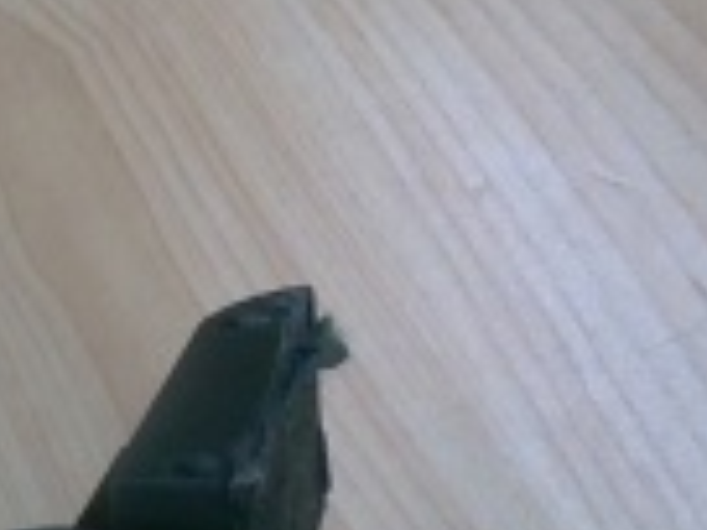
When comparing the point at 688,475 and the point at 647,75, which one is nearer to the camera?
the point at 688,475

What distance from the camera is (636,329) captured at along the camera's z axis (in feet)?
0.58

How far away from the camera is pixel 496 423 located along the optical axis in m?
0.17

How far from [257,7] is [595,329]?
0.09 meters

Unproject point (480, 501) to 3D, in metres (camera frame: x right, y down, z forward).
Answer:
(0.020, 0.036, 0.169)

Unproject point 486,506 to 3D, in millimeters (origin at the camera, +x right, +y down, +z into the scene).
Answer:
(20, 37, 168)

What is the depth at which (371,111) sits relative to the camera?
0.21 metres

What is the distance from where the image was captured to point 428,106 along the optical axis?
20.5 centimetres

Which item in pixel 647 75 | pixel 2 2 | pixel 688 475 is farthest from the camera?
pixel 2 2

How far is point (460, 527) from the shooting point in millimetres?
168

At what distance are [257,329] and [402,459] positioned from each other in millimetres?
85

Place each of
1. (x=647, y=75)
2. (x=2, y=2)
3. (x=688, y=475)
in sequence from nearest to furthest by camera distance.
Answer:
1. (x=688, y=475)
2. (x=647, y=75)
3. (x=2, y=2)

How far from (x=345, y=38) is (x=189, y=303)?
0.06 meters

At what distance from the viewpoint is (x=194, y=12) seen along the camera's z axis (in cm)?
22.4

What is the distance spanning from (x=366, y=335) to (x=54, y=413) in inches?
2.07

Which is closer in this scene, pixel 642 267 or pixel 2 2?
pixel 642 267

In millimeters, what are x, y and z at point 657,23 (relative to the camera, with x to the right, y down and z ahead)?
(56, -44, 206)

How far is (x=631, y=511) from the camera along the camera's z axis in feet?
0.54

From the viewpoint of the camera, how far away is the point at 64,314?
0.20 meters

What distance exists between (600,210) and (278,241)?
5.5 cm

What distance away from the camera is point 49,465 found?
18.5 cm
